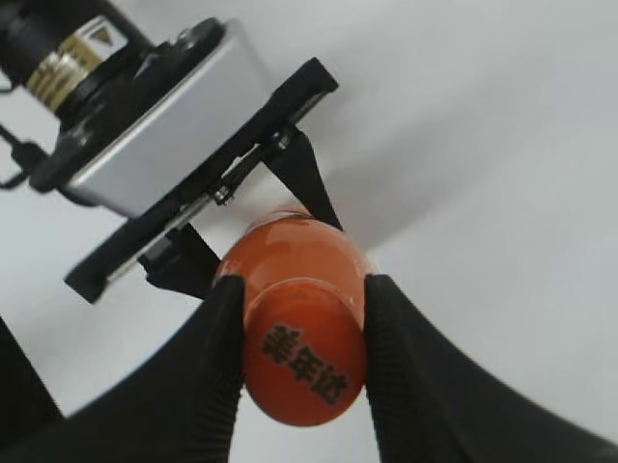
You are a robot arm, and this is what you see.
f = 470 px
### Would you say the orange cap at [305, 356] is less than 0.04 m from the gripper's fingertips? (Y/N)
Y.

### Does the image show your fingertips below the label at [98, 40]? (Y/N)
Y.

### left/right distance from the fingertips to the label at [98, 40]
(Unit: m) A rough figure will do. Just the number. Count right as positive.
-0.08

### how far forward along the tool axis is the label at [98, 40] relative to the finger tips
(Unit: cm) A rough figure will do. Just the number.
11

